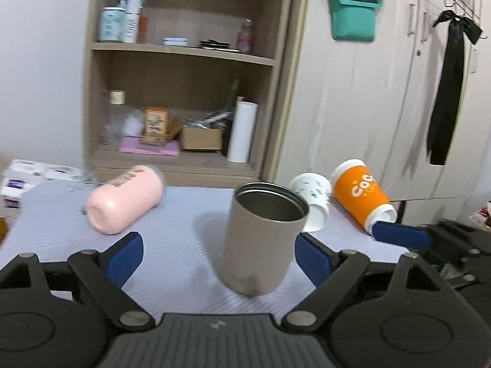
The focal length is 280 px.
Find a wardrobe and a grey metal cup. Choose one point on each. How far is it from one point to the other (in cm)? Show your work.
Wardrobe: at (357, 100), depth ≈ 68.5 cm
Grey metal cup: at (249, 272), depth ≈ 26.4 cm
Offset across the image ≈ 45.4 cm
Depth offset = 68.5 - 26.4 = 42.1 cm
Straight-line distance = √(offset across the image² + depth offset²) = √(45.4² + 42.1²) = 61.9 cm
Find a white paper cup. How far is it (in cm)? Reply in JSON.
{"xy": [310, 186], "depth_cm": 42.4}
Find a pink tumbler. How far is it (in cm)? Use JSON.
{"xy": [114, 205], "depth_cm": 31.7}
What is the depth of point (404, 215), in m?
0.917
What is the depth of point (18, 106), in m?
0.935
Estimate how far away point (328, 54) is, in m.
0.625
